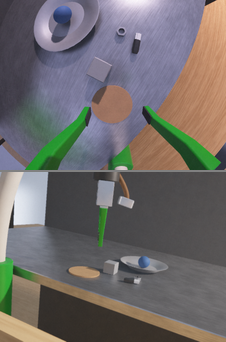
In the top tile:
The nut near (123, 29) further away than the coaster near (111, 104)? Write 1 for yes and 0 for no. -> 0
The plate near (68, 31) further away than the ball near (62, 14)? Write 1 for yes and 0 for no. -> 1
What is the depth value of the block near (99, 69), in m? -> From the lens, the block near (99, 69) is about 0.174 metres away.
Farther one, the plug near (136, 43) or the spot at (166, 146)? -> Comparing the spot at (166, 146) and the plug near (136, 43), the more distant object is the spot at (166, 146).
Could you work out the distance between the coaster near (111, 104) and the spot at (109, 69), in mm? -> Taking depth into account, the coaster near (111, 104) and the spot at (109, 69) are 85 millimetres apart.
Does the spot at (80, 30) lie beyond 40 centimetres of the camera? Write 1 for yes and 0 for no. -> 0
